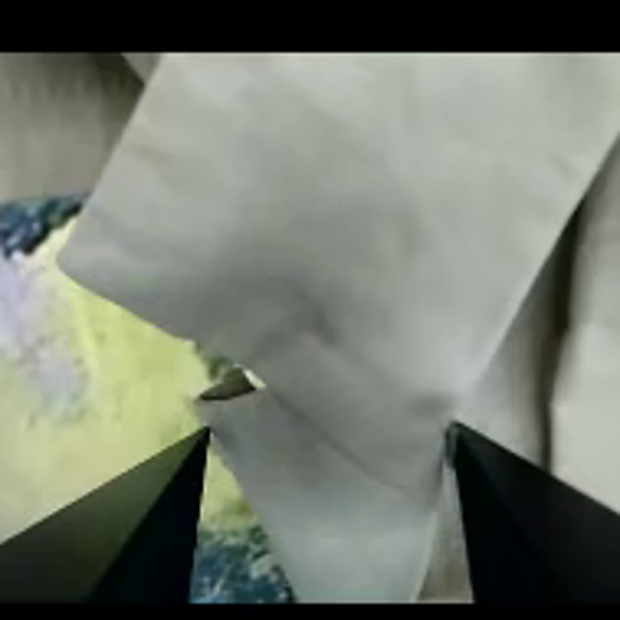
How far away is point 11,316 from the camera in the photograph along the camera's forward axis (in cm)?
16.5

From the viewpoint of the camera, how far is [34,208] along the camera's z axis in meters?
0.159

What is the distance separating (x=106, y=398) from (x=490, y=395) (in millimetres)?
89

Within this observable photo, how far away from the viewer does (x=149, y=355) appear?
0.559 ft

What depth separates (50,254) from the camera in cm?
16.2

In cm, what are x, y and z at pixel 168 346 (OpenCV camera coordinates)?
(-3.0, 0.8, 17.0)

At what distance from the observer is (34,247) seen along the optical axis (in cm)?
16.1

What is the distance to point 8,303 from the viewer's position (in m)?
0.164

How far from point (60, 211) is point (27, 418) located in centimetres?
4.7

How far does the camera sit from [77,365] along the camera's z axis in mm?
170

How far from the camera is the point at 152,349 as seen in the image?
170mm

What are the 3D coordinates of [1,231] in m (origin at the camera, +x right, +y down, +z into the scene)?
(-0.062, -0.016, 0.159)

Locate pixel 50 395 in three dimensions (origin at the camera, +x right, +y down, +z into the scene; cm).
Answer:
(-5.7, 1.9, 17.2)

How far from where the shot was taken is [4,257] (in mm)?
161

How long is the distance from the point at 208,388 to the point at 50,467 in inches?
1.60
